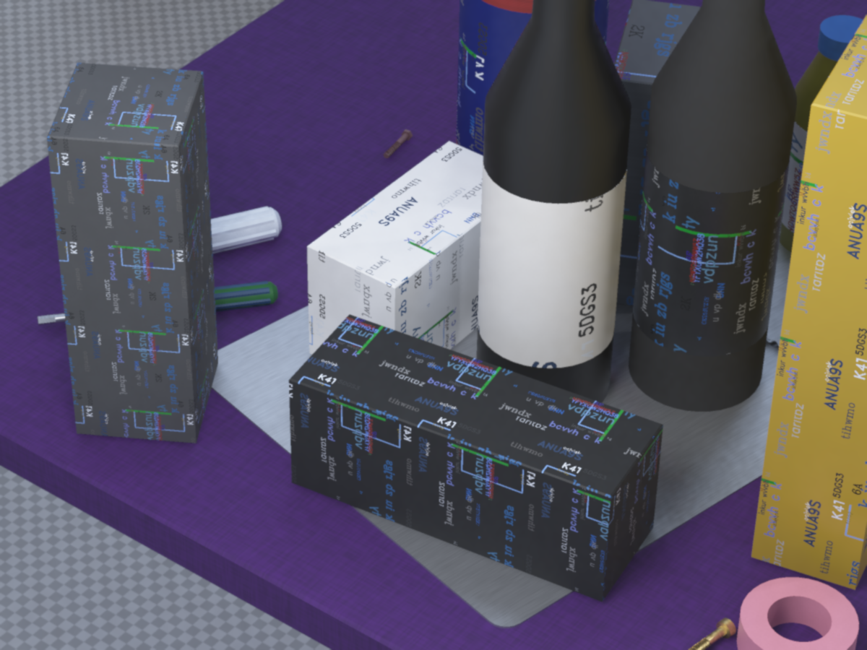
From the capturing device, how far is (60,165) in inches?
48.49

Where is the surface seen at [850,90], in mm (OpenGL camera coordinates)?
(189, 106, -1109)

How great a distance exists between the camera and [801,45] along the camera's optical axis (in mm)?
1671

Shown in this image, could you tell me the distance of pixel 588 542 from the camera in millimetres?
1230

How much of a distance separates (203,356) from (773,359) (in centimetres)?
32.7

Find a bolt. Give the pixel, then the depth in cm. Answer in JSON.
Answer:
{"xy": [398, 143], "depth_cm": 156.4}

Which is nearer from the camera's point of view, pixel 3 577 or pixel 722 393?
pixel 722 393

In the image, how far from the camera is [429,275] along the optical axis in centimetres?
135.1

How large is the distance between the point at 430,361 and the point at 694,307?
0.151m

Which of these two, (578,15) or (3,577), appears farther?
(3,577)

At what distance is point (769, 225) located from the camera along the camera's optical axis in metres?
1.302

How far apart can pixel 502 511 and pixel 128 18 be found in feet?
6.080

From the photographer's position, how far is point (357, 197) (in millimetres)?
1525

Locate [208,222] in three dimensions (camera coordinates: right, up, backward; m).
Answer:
(-0.121, 0.056, -1.323)

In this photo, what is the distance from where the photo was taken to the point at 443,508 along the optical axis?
1.268 m

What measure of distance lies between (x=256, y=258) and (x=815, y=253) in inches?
17.08

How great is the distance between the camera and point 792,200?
1.464m

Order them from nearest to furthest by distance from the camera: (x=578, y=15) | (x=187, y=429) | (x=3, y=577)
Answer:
(x=578, y=15), (x=187, y=429), (x=3, y=577)
